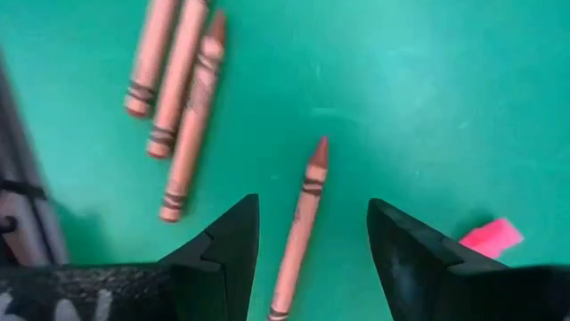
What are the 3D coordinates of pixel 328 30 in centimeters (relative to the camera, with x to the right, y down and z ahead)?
(1.6, -5.5, 12.0)

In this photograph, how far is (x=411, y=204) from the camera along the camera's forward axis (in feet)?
0.413

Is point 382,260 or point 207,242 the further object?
point 382,260

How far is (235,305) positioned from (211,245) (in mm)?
19

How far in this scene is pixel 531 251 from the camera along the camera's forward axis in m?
0.123

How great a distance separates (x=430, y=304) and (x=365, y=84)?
86 millimetres

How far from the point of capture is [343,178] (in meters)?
0.127

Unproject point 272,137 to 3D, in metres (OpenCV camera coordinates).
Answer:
(-0.007, -0.011, 0.128)

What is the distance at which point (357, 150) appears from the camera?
4.91 inches

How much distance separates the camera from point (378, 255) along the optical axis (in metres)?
0.092

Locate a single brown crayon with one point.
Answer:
(302,224)

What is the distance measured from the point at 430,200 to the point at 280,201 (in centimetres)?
6.6

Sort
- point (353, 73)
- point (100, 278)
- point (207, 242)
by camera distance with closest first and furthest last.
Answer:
point (100, 278) < point (207, 242) < point (353, 73)

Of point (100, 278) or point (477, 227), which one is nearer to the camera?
point (100, 278)

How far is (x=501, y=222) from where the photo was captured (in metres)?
0.122

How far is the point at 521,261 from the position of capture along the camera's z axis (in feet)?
0.405

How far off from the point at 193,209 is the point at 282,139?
5.4 cm

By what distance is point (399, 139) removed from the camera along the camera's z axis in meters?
0.123
